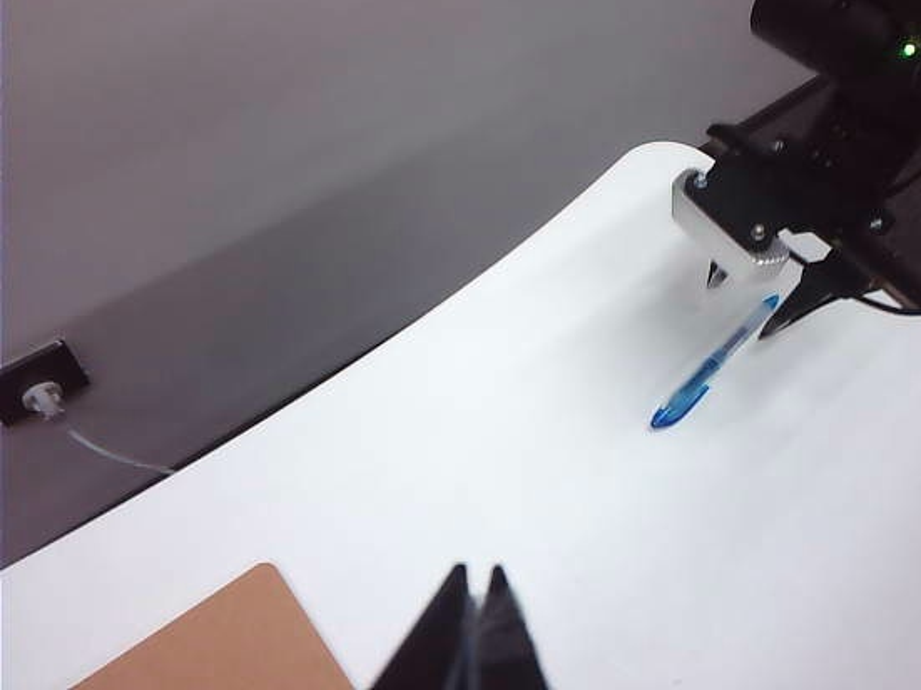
Under 23cm from my fingertips to the pen at (711, 373)? True or false? False
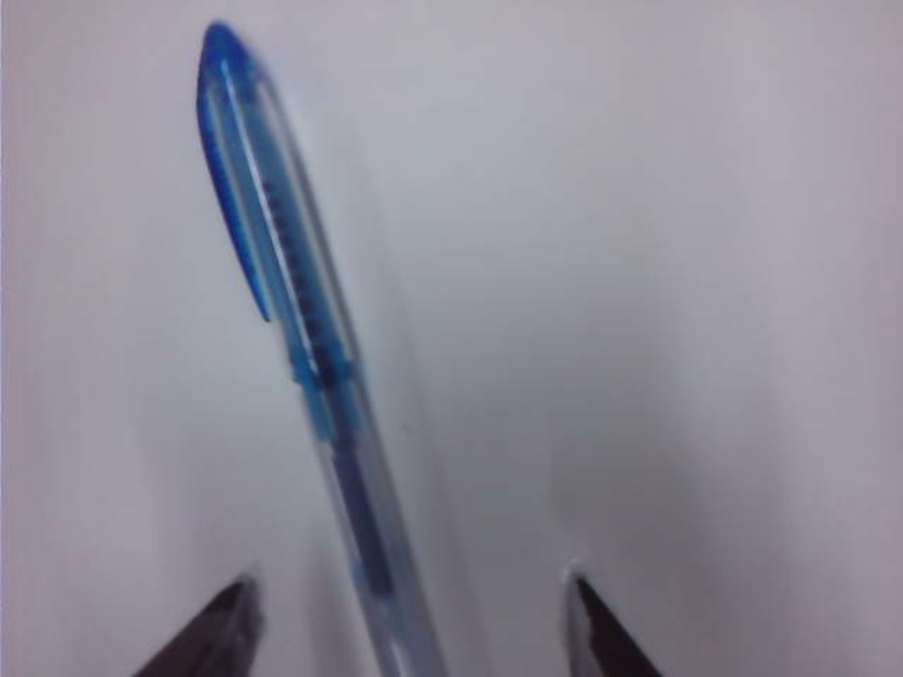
Under 10cm from my fingertips to the pen at (288, 296)? True or false? True
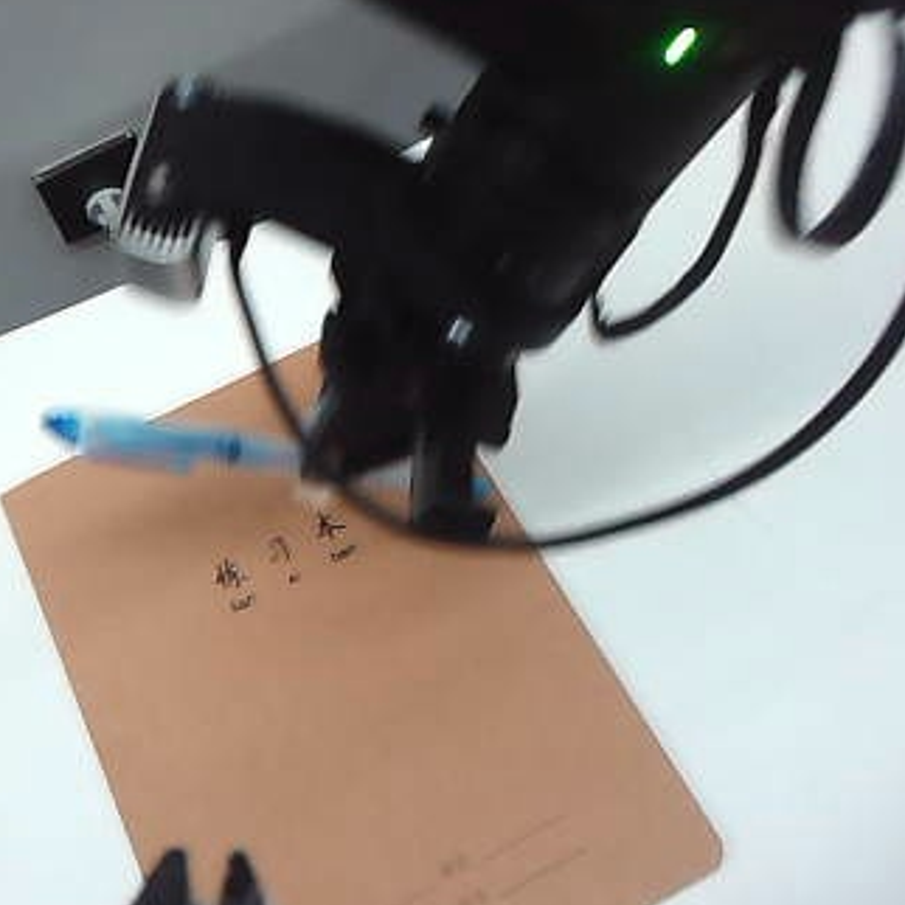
Under 80cm from my fingertips to the notebook at (358, 698)? True or false? True
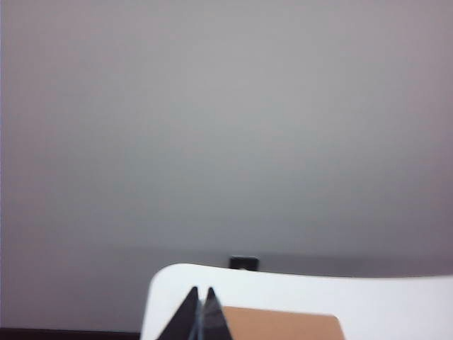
Under 24cm from my fingertips to the notebook at (283, 325)? True or false? False
